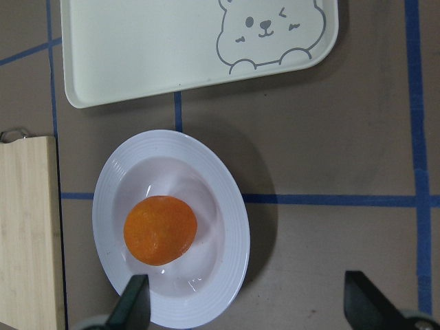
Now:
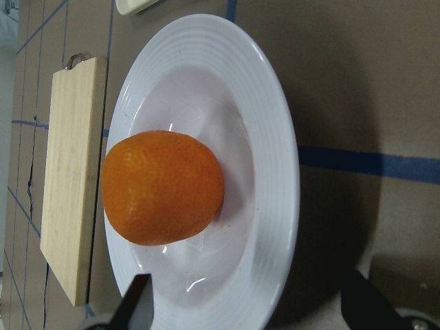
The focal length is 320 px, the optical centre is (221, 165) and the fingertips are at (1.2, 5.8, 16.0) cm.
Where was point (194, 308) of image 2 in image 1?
[195, 293]
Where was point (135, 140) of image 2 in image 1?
[147, 206]
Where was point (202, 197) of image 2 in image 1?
[190, 230]
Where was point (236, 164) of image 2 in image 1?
[200, 206]
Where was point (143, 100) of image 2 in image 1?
[123, 175]
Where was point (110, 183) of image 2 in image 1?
[138, 234]
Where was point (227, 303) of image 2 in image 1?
[218, 281]
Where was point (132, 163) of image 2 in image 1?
[152, 220]
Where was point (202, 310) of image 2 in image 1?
[202, 291]
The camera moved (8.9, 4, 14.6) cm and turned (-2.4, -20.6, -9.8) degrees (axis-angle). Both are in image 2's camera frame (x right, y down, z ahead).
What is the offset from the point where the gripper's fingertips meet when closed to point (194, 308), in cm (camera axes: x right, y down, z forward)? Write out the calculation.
Match in image 1: (195, 293)
Lens distortion: small
Without the rotation = (195, 293) rotated by (2.4, 20.6, 9.8) degrees = (290, 284)
Parallax in x = 290 - 194 = 96 px
Pixels from centre = 290 - 221 = 69 px
Depth = (focal length × move right - pixels from centre × move ahead) / parallax = (320 × 8.9 - 69 × 14.6) / 96 = (2848 - 1007.4) / 96 = 1840.6 / 96 = 19.2 cm
Right of the camera = (x - centre x) × depth / focal length = (194 - 221) × 19.2 / 320 = -1.6 cm
Down from the camera = (y - centre y) × depth / focal length = (308 - 165) × 19.2 / 320 = 8.6 cm
Offset = (right, down, depth) - fingertips = (-1.6, 8.6, 19.2) - (1.2, 5.8, 16.0) = (-2.8, 2.8, 3.2) cm
Between the fingers? no
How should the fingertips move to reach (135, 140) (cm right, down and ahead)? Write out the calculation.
Match in image 1: (147, 206)
Lens distortion: small
Without the rotation = (147, 206) rotated by (2.4, 20.6, 9.8) degrees = (258, 189)
Parallax in x = 258 - 135 = 123 px
Pixels from centre = 258 - 221 = 37 px
Depth = (focal length × move right - pixels from centre × move ahead) / parallax = (320 × 8.9 - 37 × 14.6) / 123 = (2848 - 540.2) / 123 = 2307.8 / 123 = 18.8 cm
Right of the camera = (x - centre x) × depth / focal length = (135 - 221) × 18.8 / 320 = -5.1 cm
Down from the camera = (y - centre y) × depth / focal length = (140 - 165) × 18.8 / 320 = -1.5 cm
Offset = (right, down, depth) - fingertips = (-5.1, -1.5, 18.8) - (1.2, 5.8, 16.0) = (-6.3, -7.3, 2.8) cm
Between the fingers? no
